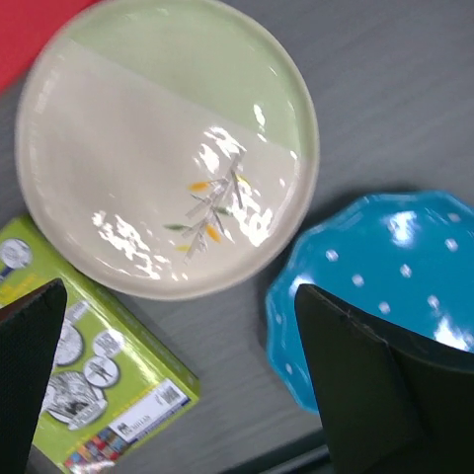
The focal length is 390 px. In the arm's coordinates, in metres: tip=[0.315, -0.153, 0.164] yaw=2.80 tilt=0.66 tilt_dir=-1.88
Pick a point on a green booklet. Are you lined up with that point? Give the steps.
Green booklet: pixel (118, 387)
Spot straight below the gripper: (190, 222)
Offset right in the image: about -0.057 m
Offset up in the image: about -0.130 m
Image right, in the arm's axes = (cos(yaw), sin(yaw)) = (cos(2.80), sin(2.80)) = (-0.942, 0.335)
Image up, in the arm's axes = (-sin(yaw), cos(yaw)) = (-0.335, -0.942)
Move = offset right * image right + offset up * image up = -0.057 * (-0.942, 0.335) + (-0.130) * (-0.335, -0.942) = (0.097, 0.103) m
Target = tip + move = (0.315, -0.153) + (0.097, 0.103) = (0.412, -0.050) m
Distance to move = sqrt(0.097^2 + 0.103^2) = 0.141 m
Lined up (within 0.02 m)? 0.141 >= 0.02, so no
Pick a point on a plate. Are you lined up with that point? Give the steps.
Plate: pixel (168, 133)
Spot straight below the gripper: (190, 222)
Offset right in the image: about -0.016 m
Offset up in the image: about 0.063 m
Image right, in the arm's axes = (cos(yaw), sin(yaw)) = (cos(2.80), sin(2.80)) = (-0.942, 0.335)
Image up, in the arm's axes = (-sin(yaw), cos(yaw)) = (-0.335, -0.942)
Move = offset right * image right + offset up * image up = -0.016 * (-0.942, 0.335) + 0.063 * (-0.335, -0.942) = (-0.006, -0.065) m
Target = tip + move = (0.315, -0.153) + (-0.006, -0.065) = (0.309, -0.218) m
Distance to move = sqrt((-0.006)^2 + (-0.065)^2) = 0.065 m
Lined up (within 0.02 m)? 0.065 >= 0.02, so no
